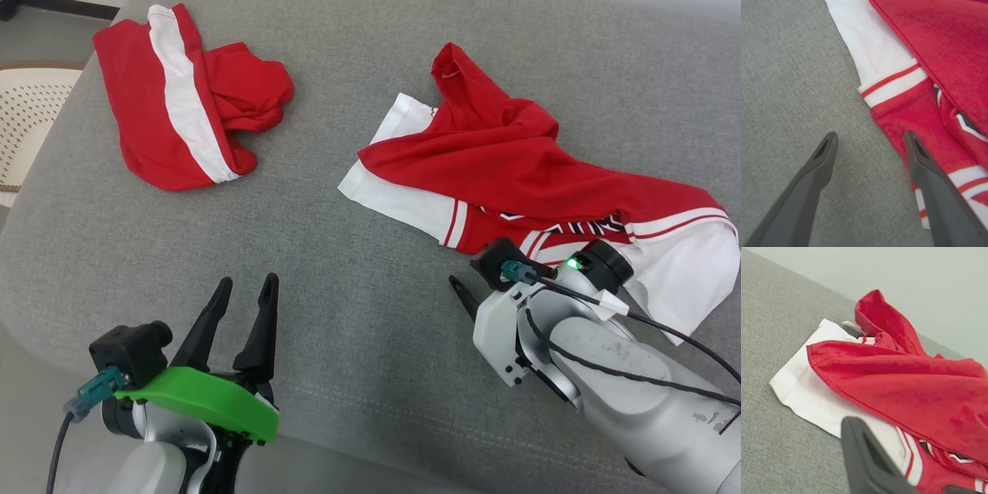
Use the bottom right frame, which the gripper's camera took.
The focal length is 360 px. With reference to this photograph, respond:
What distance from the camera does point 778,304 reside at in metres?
0.360

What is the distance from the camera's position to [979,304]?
0.687 m

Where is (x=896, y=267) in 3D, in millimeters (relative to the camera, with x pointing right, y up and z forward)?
(48, 169, 640)

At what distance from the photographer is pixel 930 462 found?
292 millimetres

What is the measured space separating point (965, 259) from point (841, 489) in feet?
1.656

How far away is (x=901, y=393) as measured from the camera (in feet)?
0.963

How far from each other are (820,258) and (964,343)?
30.5cm

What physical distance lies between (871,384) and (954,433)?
7.9 cm

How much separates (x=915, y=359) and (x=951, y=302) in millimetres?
406

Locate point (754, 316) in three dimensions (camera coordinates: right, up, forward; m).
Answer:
(-0.098, 0.051, 0.320)

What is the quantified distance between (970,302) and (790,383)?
48.6 cm

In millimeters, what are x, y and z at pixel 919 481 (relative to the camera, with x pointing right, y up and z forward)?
(39, -79, 268)

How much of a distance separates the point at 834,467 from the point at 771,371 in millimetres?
90

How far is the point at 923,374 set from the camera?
0.304 m

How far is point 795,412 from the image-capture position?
0.256 m

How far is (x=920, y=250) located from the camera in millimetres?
627

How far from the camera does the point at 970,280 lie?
663 millimetres

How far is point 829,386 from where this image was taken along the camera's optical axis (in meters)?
0.272

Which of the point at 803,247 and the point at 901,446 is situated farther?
the point at 803,247
